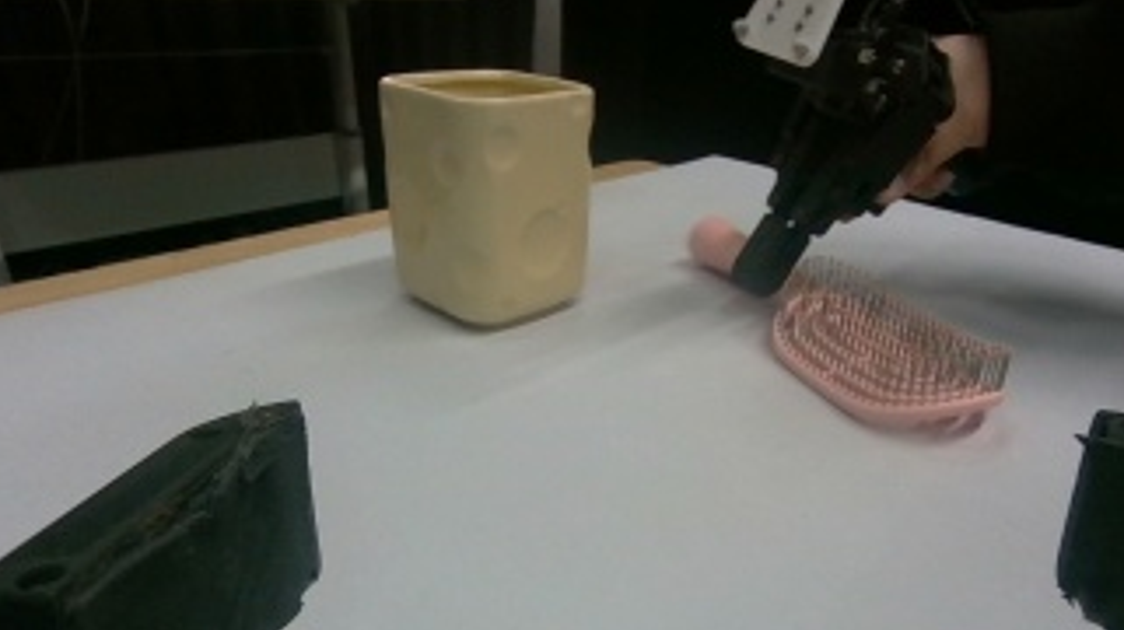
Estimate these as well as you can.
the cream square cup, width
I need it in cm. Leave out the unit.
9.8
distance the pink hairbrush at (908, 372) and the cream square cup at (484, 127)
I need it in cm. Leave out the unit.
21.8
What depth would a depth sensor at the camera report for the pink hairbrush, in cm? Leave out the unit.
34.8
